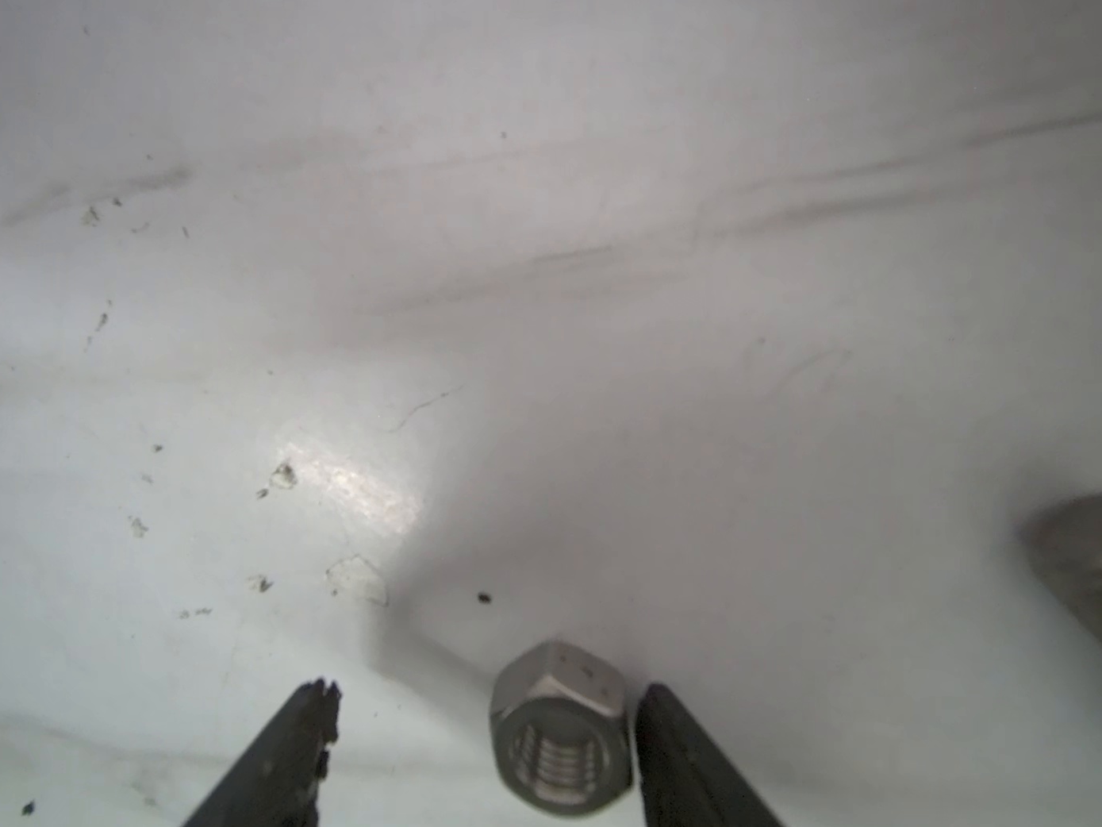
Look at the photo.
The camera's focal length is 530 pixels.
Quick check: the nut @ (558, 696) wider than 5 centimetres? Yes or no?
no
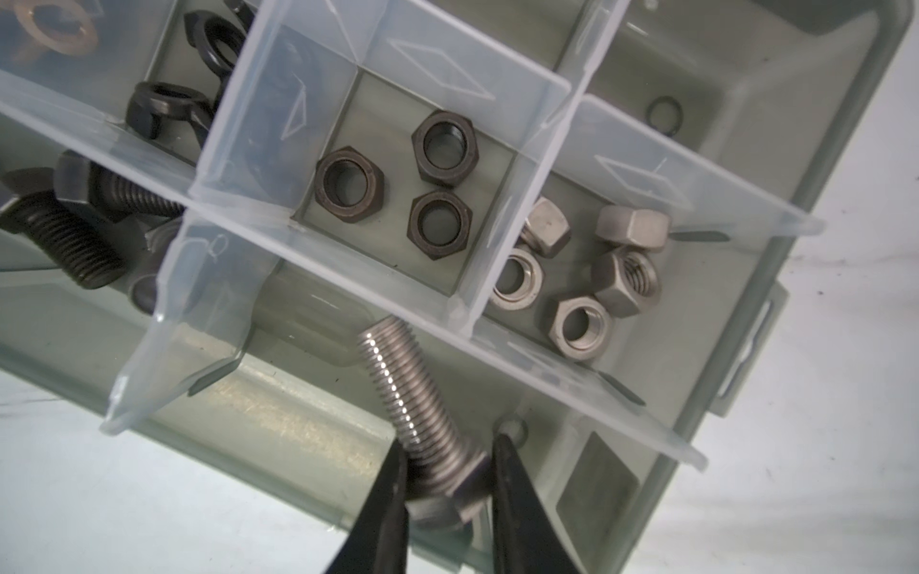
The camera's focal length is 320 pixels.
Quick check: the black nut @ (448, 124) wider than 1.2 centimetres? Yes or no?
yes
